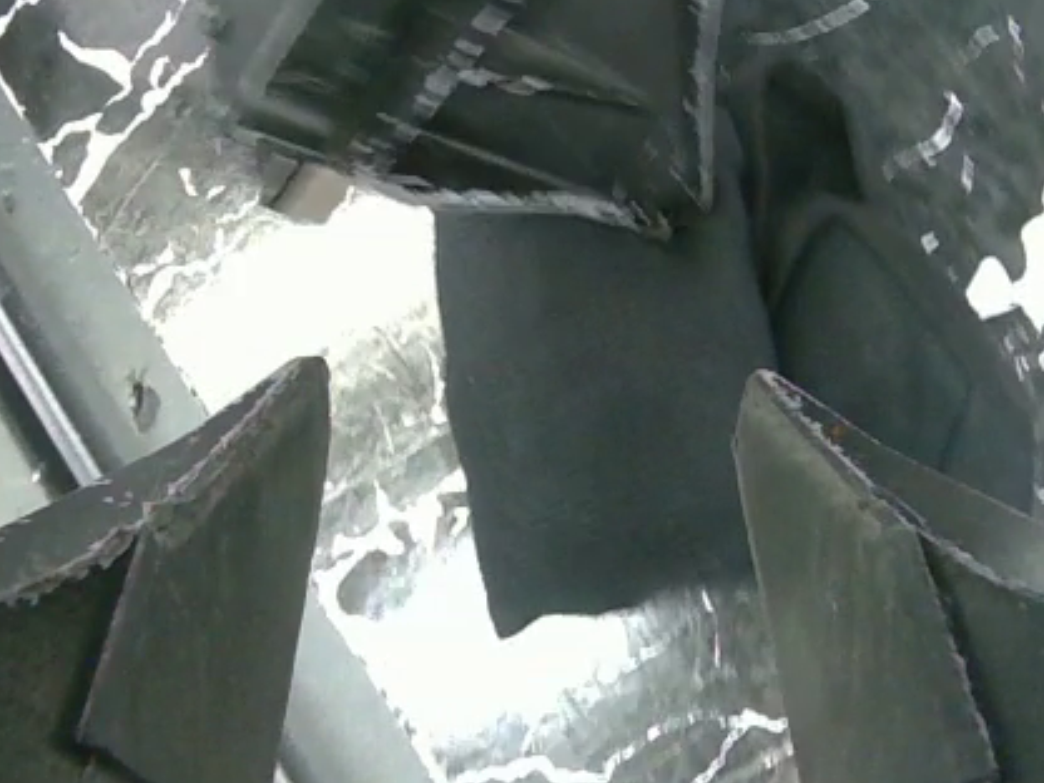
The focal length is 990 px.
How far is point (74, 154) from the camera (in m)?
0.238
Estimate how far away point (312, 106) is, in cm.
11.4
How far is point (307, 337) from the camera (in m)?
0.224
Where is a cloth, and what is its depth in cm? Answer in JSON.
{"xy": [608, 350], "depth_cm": 19.6}
